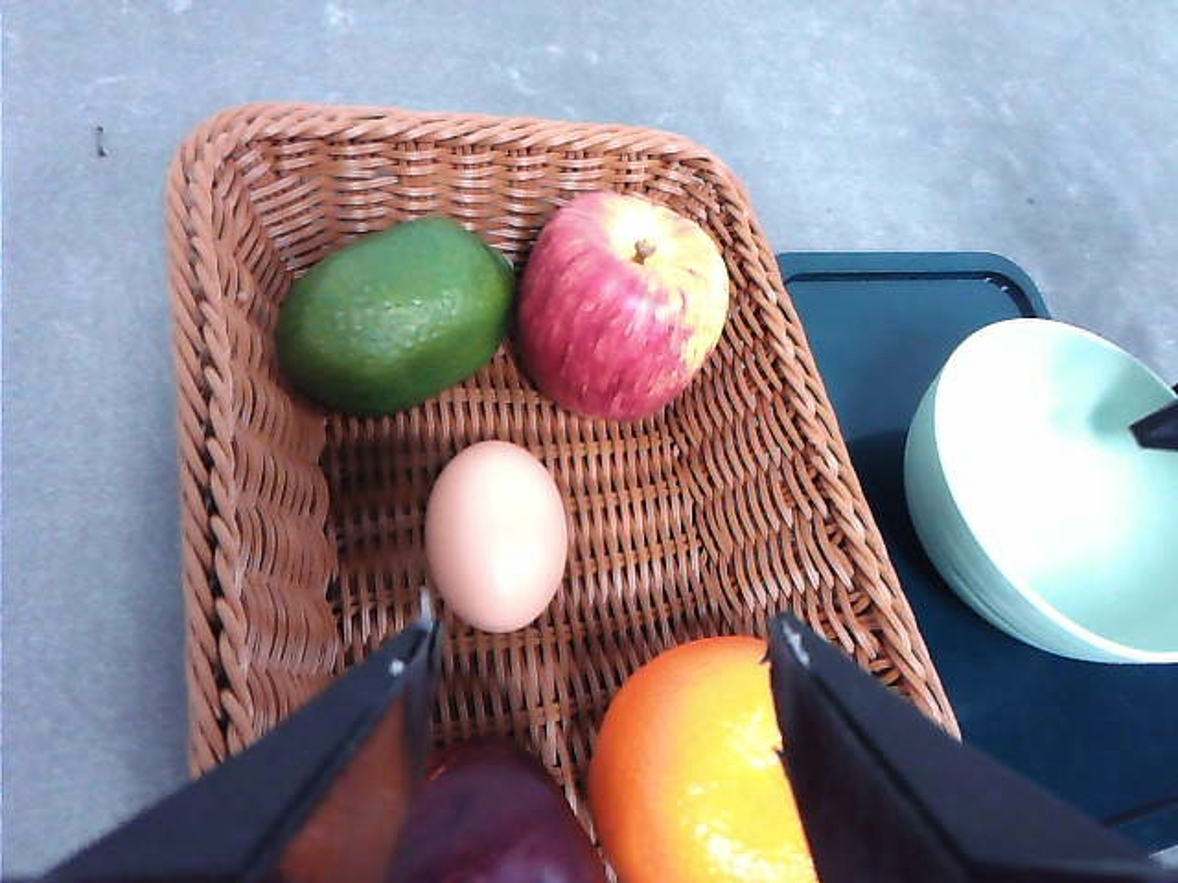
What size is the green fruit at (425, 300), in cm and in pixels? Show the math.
Actual size ~ 8.0 cm
Edges: (288, 375), (505, 258)
Size in pixels = sqrt((505 - 288)**2 + (375 - 258)**2) = 247 px
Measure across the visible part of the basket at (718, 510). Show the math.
Actual size ~ 23.1 cm
Edges: (546, 122), (575, 804)
Size in pixels = sqrt((575 - 546)**2 + (804 - 122)**2) = 683 px
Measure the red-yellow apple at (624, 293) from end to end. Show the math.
Actual size ~ 7.5 cm
Edges: (577, 409), (661, 207)
Size in pixels = sqrt((661 - 577)**2 + (409 - 207)**2) = 219 px
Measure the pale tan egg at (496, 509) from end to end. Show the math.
Actual size ~ 5.8 cm
Edges: (496, 442), (496, 631)
Size in pixels = 631 - 442 = 189 px
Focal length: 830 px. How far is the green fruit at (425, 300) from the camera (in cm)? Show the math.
Depth = focal length * actual size / size in pixels = 830 * 8.0 / 247 = 26.9 cm
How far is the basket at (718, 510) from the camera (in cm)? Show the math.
Depth = focal length * actual size / size in pixels = 830 * 23.1 / 683 = 28.1 cm
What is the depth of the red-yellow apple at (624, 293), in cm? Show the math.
Depth = focal length * actual size / size in pixels = 830 * 7.5 / 219 = 28.4 cm
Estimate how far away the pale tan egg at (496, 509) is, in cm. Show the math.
Depth = focal length * actual size / size in pixels = 830 * 5.8 / 189 = 25.5 cm
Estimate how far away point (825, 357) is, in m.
0.379
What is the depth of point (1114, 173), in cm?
52.1
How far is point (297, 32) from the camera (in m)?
0.375
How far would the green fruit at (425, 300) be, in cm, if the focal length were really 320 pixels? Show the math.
Depth = focal length * actual size / size in pixels = 320 * 8.0 / 247 = 10.4 cm
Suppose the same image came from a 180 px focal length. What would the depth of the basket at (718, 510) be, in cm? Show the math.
Depth = focal length * actual size / size in pixels = 180 * 23.1 / 683 = 6.1 cm
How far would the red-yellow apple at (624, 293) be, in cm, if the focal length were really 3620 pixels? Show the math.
Depth = focal length * actual size / size in pixels = 3620 * 7.5 / 219 = 124.0 cm
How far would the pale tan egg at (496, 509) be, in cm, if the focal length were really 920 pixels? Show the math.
Depth = focal length * actual size / size in pixels = 920 * 5.8 / 189 = 28.2 cm
